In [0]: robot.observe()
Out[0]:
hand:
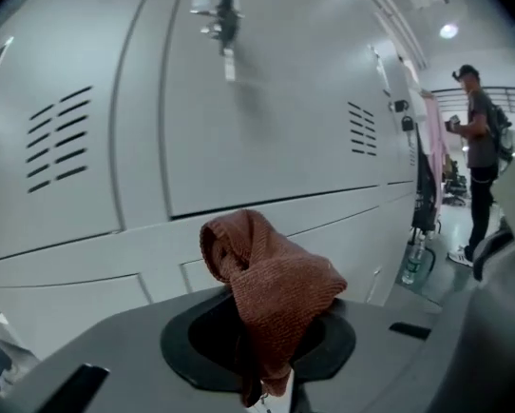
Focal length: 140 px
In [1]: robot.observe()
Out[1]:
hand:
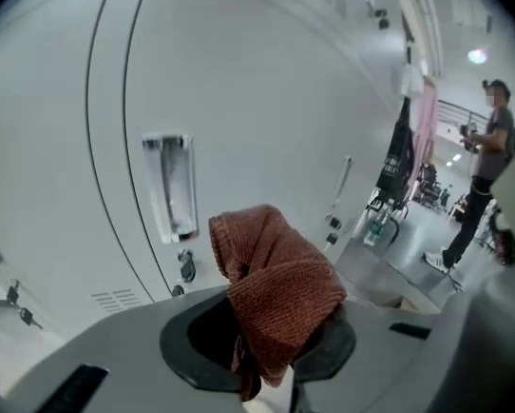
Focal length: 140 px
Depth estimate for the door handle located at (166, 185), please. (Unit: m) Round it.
0.13m
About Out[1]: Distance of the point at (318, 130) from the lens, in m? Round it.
0.19m
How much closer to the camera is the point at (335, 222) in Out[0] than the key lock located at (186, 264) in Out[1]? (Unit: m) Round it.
0.03m
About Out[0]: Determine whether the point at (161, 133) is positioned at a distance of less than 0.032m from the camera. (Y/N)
N
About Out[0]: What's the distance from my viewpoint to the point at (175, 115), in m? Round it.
0.08m
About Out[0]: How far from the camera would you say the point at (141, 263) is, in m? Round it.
0.08m
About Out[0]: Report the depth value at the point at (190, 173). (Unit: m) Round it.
0.09m
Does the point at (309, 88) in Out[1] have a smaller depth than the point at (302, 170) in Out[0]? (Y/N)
N
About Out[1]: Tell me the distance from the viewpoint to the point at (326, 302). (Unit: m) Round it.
0.06m
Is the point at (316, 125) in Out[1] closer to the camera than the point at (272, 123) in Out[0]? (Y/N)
N
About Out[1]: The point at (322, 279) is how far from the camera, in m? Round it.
0.07m
